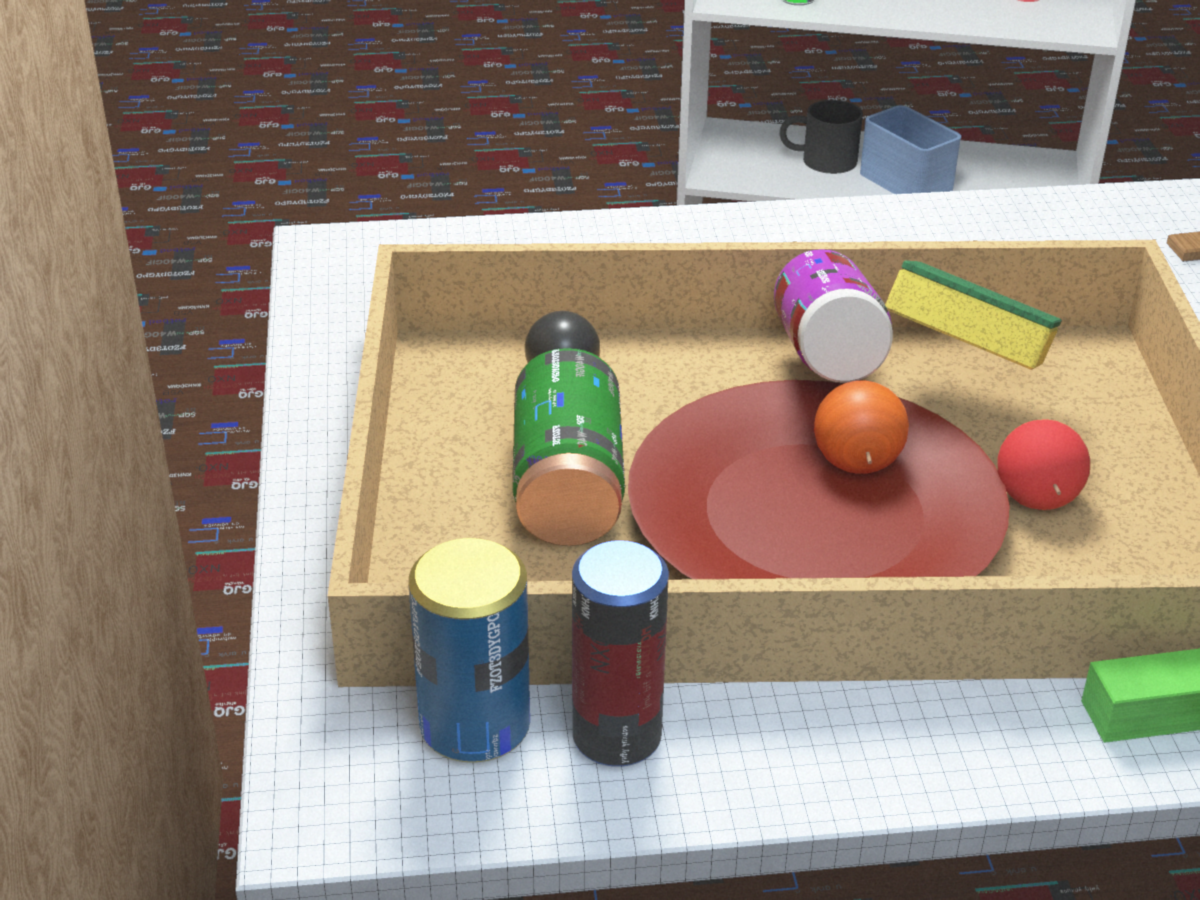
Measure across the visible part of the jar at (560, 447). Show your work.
True span ≈ 7.2 cm
Edge pixels: (513, 447), (622, 447)
Apparent span = 622 - 513 = 109 px
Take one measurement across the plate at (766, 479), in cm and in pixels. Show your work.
True span ≈ 25.5 cm
Edge pixels: (628, 481), (999, 477)
Apparent span = sqrt((999 - 628)^2 + (481 - 477)^2) = 371 px
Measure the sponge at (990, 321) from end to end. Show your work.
True span ≈ 11.5 cm
Edge pixels: (895, 282), (1050, 346)
Apparent span = sqrt((1050 - 895)^2 + (346 - 282)^2) = 168 px
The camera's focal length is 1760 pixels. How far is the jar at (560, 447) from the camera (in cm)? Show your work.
Depth = focal length * true span / apparent span = 1760 * 7.2 / 109 = 116.3 cm
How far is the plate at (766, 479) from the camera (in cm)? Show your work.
Depth = focal length * true span / apparent span = 1760 * 25.5 / 371 = 121.0 cm
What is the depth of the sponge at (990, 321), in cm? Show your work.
Depth = focal length * true span / apparent span = 1760 * 11.5 / 168 = 120.5 cm
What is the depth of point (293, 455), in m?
1.260
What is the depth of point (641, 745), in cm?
101.7
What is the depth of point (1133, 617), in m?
1.058
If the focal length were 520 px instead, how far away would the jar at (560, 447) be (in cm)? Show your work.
Depth = focal length * true span / apparent span = 520 * 7.2 / 109 = 34.3 cm
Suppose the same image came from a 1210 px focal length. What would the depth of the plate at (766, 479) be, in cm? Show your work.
Depth = focal length * true span / apparent span = 1210 * 25.5 / 371 = 83.2 cm
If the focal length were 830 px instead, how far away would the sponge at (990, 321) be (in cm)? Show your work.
Depth = focal length * true span / apparent span = 830 * 11.5 / 168 = 56.8 cm
